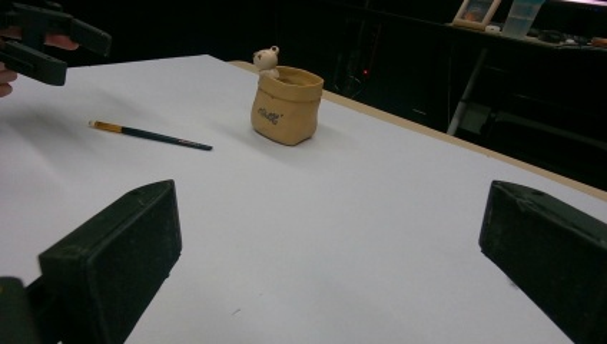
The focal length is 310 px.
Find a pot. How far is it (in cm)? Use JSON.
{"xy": [287, 103], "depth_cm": 35.5}
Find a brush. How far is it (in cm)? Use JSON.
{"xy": [149, 135], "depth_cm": 35.3}
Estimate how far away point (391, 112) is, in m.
2.027
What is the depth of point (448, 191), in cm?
34.0
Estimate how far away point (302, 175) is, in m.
0.332
